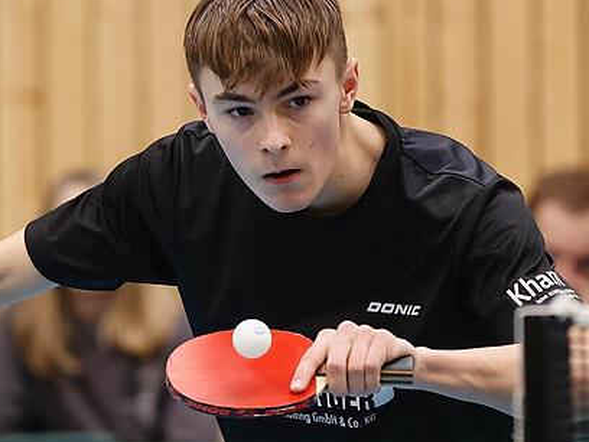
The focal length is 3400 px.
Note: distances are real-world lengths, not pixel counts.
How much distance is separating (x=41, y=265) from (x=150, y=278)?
13.5 inches

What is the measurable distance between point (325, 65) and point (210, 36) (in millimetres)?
211

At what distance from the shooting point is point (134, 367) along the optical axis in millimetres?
11488

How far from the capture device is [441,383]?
527 cm

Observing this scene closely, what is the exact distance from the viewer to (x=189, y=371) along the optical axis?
545cm

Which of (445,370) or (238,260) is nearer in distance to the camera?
(445,370)

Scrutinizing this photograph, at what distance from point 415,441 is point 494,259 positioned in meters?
0.62

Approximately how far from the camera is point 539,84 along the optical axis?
14.2 meters

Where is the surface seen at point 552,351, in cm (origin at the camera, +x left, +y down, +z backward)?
(-34, 17, -450)

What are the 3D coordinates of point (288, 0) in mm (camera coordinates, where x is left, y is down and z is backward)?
(11, -369, -5705)

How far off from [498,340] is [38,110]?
8.32 metres

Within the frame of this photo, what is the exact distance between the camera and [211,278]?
6472mm

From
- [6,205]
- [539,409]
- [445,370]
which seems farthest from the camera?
[6,205]

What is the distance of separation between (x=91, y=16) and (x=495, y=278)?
27.3 ft

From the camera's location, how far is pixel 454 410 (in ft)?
20.9

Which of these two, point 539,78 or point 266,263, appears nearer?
point 266,263

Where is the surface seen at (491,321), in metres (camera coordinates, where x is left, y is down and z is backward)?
(-0.34, 0.17, -5.90)

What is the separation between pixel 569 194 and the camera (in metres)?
11.9

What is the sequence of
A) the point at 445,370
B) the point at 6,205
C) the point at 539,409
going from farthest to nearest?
the point at 6,205
the point at 445,370
the point at 539,409

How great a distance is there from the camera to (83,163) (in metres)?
13.9

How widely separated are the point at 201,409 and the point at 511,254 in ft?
2.76

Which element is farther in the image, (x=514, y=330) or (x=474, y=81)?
(x=474, y=81)

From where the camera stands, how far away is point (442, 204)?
6.08m
